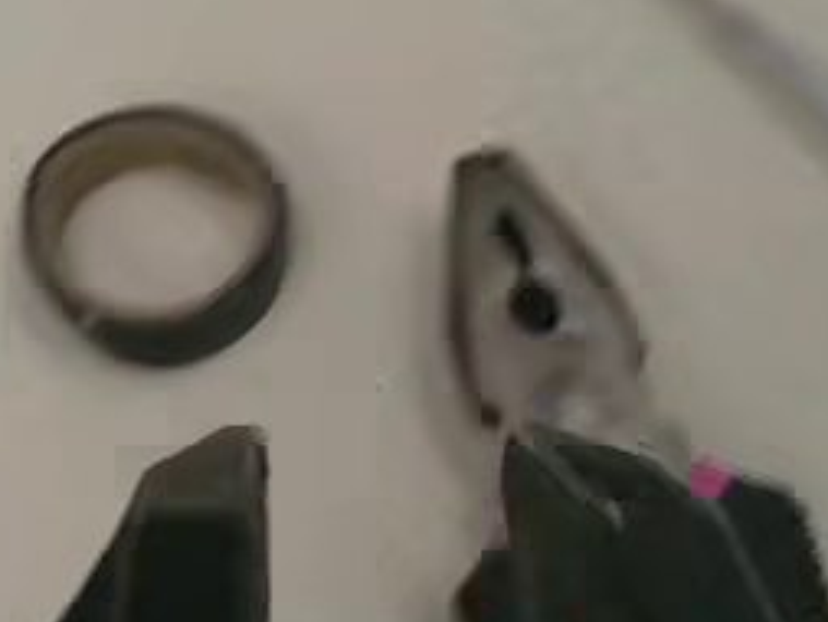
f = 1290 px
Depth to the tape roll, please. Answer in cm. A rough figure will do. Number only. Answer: 21
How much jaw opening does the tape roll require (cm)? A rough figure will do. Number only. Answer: 4
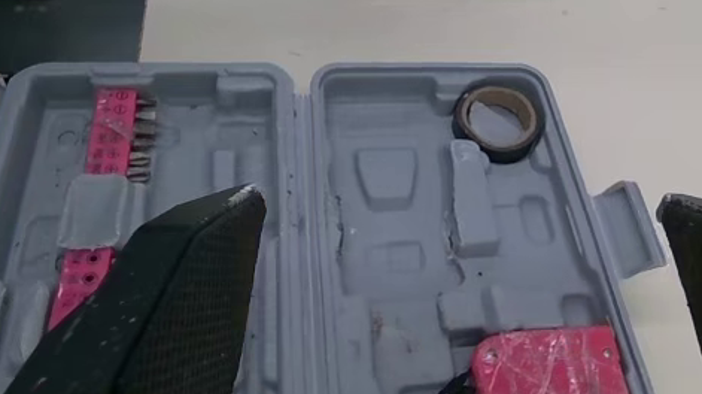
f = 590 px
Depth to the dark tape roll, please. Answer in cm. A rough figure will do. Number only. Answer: 29
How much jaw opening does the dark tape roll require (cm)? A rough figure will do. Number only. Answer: 4
